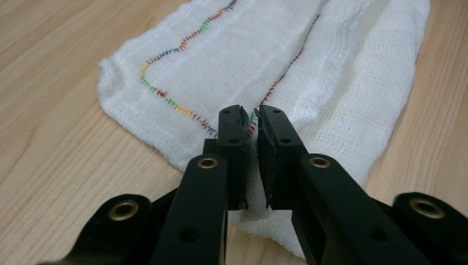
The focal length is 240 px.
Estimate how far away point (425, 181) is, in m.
0.133
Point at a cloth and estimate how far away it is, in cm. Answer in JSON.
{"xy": [314, 57], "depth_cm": 15.1}
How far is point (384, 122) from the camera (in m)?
0.122
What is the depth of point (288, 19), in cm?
18.4
